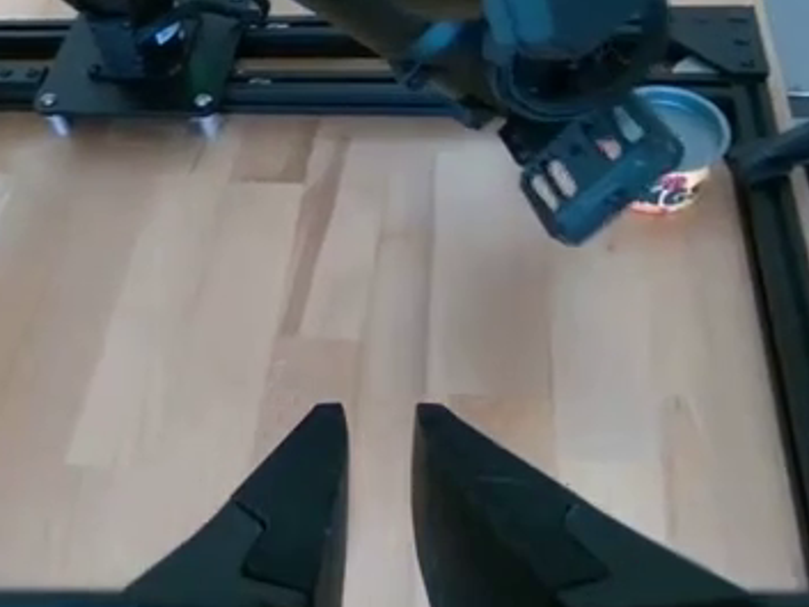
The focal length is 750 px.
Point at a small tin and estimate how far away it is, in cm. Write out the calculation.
Position in the image: (688, 113)
Edge pixels: (679, 208), (684, 89)
Apparent size = √((684 - 679)² + (208 - 89)²) = 119 px
Physical size ≈ 6.6 cm
Depth = focal length · physical size / apparent size = 750 · 6.6 / 119 = 41.6 cm
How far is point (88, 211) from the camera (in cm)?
46.0
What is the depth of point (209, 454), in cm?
36.2
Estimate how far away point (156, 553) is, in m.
0.34
